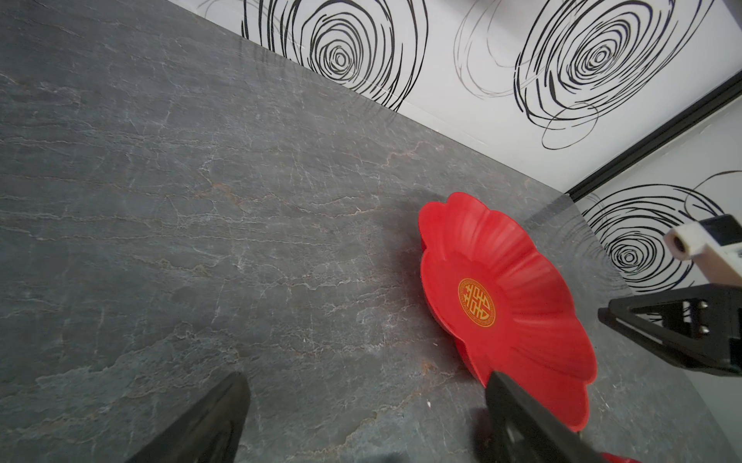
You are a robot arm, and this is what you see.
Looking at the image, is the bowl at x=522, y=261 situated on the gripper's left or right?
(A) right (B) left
A
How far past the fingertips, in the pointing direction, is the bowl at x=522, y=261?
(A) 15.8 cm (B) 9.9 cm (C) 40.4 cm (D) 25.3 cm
D
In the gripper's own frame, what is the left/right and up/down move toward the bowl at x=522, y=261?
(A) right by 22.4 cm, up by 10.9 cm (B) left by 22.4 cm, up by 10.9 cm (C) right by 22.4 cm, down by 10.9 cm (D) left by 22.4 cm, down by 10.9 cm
C
